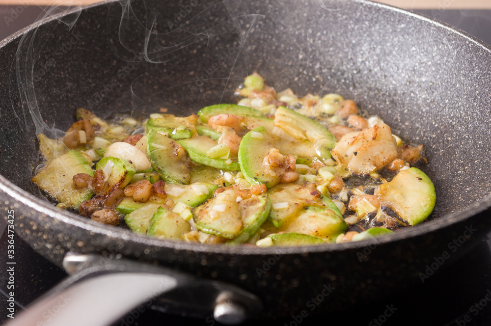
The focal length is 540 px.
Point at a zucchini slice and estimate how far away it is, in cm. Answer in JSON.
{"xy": [176, 195], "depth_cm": 27.5}
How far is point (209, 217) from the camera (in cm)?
24.9
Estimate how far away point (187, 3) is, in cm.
35.8
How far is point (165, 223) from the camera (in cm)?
25.0
